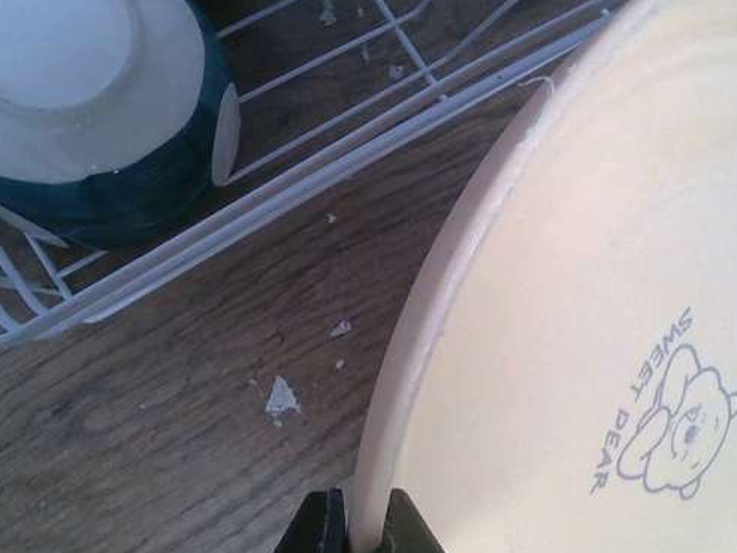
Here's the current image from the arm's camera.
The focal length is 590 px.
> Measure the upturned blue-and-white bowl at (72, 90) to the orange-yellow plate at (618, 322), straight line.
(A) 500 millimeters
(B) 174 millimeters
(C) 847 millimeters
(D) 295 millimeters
B
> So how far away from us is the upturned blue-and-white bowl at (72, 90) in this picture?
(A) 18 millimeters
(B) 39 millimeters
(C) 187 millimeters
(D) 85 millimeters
C
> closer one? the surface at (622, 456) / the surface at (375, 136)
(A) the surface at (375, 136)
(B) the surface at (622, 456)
B
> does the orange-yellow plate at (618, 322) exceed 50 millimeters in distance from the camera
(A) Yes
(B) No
A
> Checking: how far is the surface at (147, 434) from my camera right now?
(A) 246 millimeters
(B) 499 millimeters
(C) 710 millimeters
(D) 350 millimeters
A
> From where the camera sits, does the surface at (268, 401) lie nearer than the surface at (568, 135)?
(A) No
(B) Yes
A
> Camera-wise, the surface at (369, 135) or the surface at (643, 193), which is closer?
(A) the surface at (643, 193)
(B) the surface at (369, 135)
A
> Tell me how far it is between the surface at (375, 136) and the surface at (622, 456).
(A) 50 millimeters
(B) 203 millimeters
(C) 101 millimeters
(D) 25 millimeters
B
